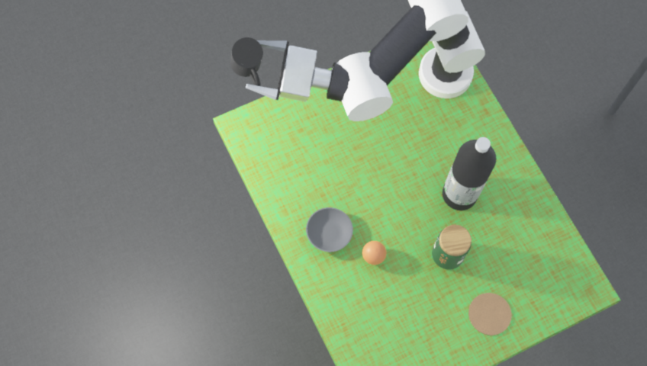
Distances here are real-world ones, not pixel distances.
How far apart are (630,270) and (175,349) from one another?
155.8cm

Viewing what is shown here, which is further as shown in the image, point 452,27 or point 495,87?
point 495,87

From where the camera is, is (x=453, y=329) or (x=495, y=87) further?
(x=495, y=87)

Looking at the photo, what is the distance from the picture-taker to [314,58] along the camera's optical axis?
2088 mm

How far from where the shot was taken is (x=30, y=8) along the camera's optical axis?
11.827 ft

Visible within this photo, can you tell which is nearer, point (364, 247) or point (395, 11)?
point (364, 247)

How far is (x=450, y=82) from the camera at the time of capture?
245.7 centimetres

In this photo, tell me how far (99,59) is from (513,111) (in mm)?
1521

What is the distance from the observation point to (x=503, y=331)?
89.00 inches

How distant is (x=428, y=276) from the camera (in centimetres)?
230.7

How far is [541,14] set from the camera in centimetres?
366.7

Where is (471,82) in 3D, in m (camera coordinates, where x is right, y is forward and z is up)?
(0.380, 2.498, 0.259)

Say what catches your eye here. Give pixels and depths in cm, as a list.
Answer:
- bottle (469, 174): 215.6 cm
- ball (374, 252): 226.6 cm

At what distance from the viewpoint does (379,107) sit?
6.939 feet

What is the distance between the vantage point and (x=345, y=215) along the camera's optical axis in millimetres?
2326

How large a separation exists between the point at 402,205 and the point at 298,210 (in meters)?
0.25

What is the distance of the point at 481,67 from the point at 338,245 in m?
1.49

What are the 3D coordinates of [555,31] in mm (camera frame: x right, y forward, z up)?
(873, 3642, 569)
